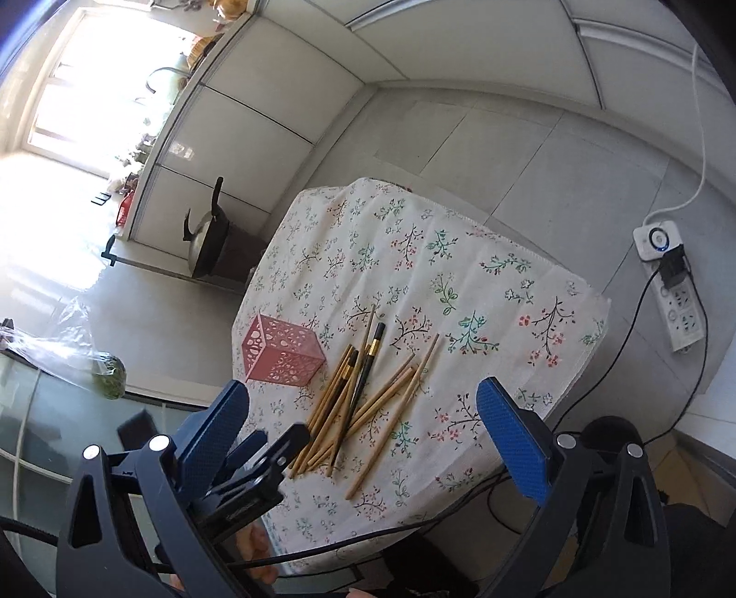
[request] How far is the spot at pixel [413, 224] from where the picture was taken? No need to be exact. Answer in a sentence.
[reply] Relative to the camera, the spot at pixel [413, 224] sits at a depth of 0.35 m.
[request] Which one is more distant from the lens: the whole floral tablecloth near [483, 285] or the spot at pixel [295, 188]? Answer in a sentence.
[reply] Of the whole floral tablecloth near [483, 285] and the spot at pixel [295, 188], the one farther from the camera is the spot at pixel [295, 188].
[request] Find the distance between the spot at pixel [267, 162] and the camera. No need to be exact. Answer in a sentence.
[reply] The spot at pixel [267, 162] is at a depth of 1.16 m.
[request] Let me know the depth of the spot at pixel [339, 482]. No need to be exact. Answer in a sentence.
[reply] The distance between the lens and the spot at pixel [339, 482] is 0.33 m.
